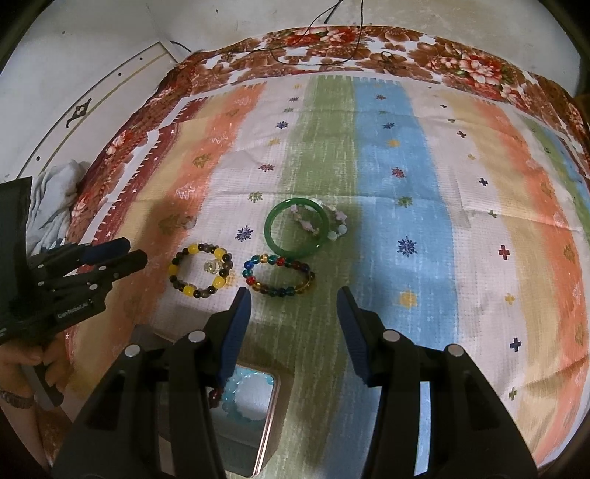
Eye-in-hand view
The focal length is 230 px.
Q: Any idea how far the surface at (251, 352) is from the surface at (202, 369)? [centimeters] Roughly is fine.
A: 16 cm
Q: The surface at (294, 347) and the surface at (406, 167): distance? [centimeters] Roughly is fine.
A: 27 cm
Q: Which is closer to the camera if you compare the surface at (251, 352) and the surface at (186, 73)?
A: the surface at (251, 352)
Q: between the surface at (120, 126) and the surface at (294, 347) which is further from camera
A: the surface at (120, 126)
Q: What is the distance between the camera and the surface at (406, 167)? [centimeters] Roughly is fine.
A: 28 cm
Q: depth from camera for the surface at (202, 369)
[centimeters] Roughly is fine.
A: 6 cm
